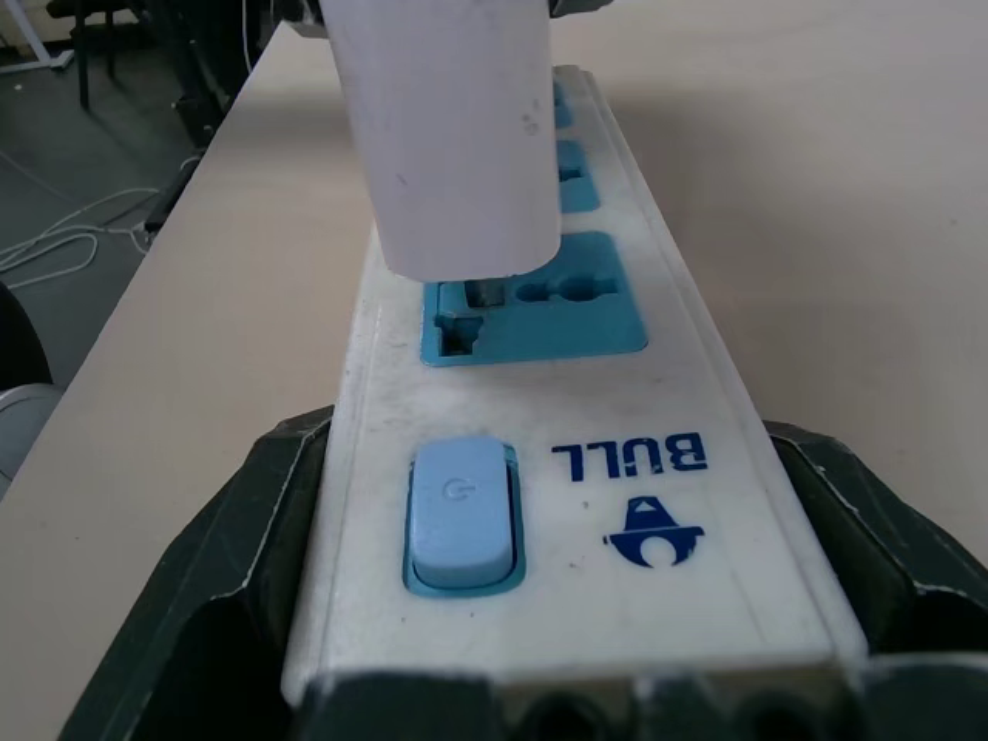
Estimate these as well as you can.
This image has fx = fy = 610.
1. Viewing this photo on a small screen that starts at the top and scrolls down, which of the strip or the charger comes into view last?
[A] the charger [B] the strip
[B] the strip
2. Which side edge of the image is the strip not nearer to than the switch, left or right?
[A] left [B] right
[A] left
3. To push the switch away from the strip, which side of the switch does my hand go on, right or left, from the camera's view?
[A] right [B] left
[A] right
